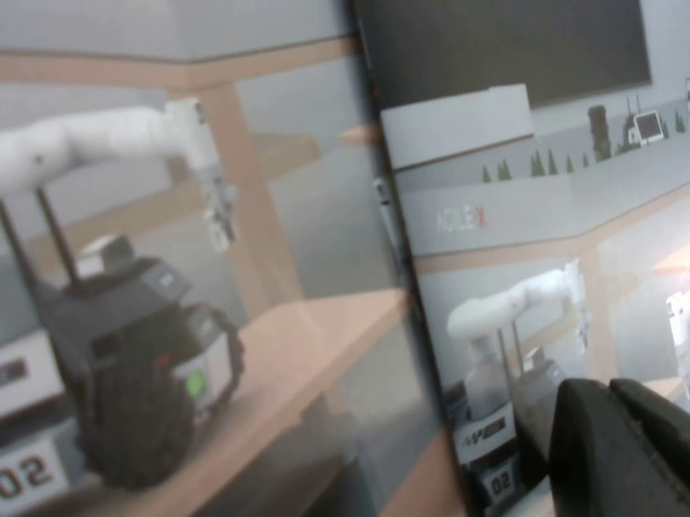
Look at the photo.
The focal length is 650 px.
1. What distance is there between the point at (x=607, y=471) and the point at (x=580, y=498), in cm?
0.5
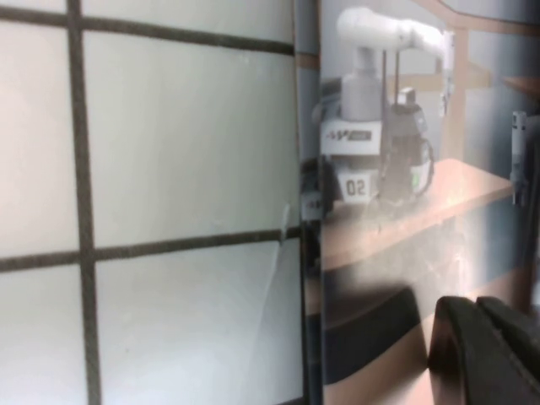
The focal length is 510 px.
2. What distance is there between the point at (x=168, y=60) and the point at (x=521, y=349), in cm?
9.6
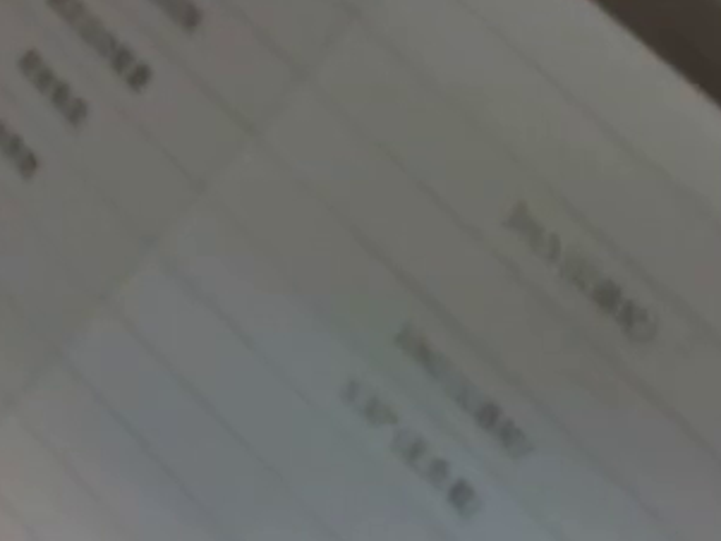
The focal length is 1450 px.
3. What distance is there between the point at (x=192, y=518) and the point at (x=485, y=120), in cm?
4.8
